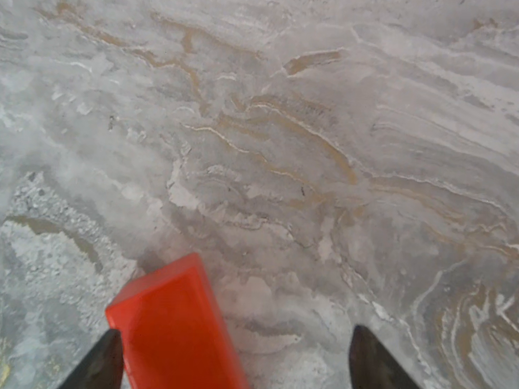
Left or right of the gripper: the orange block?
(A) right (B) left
(B) left
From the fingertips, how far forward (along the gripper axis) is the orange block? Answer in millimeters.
8 millimeters
